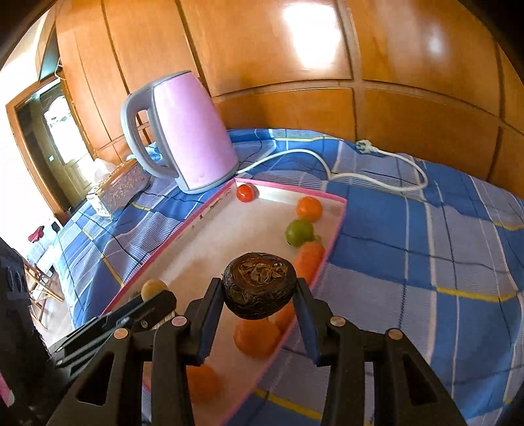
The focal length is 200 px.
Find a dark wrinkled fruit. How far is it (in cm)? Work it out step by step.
Position in the image: (259, 281)
Endpoints: (223, 286), (294, 286)
Span in the image = 294 - 223 = 71 px
Actual span ≈ 3.9 cm
Depth = focal length × actual span / span in the image = 200 × 3.9 / 71 = 11.0 cm
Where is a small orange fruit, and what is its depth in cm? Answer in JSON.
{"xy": [204, 383], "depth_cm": 12.0}
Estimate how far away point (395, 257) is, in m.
0.20
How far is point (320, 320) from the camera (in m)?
0.08
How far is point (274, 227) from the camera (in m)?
0.27
